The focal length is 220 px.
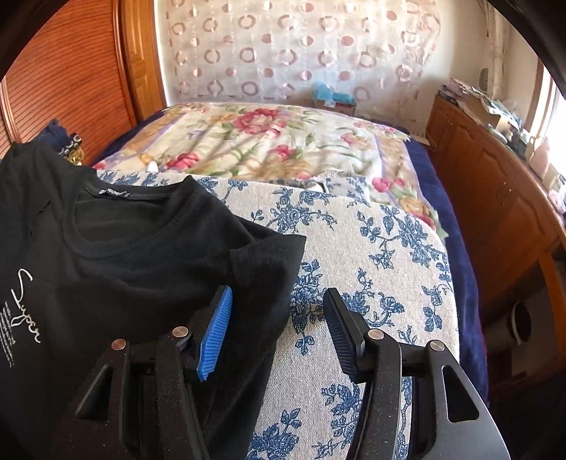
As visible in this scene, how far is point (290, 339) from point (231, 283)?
0.150 feet

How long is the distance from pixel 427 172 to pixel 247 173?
715mm

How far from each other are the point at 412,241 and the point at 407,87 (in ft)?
5.947

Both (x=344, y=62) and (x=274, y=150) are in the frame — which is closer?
(x=274, y=150)

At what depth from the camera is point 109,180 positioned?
21.1 centimetres

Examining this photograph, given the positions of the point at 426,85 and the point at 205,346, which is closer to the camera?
the point at 205,346

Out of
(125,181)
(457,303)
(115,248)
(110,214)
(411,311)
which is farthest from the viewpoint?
(457,303)

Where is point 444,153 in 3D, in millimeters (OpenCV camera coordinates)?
(1245, -606, 1179)

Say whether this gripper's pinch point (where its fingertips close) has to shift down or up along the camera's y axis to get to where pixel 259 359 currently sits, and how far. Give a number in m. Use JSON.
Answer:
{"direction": "down", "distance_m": 0.025}

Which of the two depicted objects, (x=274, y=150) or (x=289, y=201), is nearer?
(x=289, y=201)

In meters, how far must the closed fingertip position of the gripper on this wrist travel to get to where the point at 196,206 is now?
0.089

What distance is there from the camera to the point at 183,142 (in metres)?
0.800

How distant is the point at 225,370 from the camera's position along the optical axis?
9.1 cm

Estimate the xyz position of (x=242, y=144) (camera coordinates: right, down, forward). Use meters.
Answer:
(-0.129, -0.338, 0.755)

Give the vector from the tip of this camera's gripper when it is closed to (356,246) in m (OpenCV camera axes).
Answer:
(0.055, -0.028, 0.019)

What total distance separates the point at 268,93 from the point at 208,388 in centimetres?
195.1

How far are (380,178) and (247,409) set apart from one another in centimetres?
72.8

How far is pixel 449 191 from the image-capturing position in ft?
3.689

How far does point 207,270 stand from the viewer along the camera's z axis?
124mm

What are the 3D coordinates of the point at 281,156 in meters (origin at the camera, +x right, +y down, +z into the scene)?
(0.015, -0.269, 0.712)

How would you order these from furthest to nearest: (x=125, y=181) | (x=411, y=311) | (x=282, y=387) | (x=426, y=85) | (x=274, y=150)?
(x=426, y=85)
(x=274, y=150)
(x=125, y=181)
(x=411, y=311)
(x=282, y=387)

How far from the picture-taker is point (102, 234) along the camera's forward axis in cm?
14.8

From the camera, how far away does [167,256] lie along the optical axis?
5.24 inches

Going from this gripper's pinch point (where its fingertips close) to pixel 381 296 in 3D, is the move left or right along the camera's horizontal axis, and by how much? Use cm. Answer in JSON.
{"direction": "right", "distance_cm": 6.5}

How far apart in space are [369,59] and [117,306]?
1.900 metres

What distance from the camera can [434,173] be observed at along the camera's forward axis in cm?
72.9

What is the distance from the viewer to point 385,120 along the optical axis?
147.2 cm
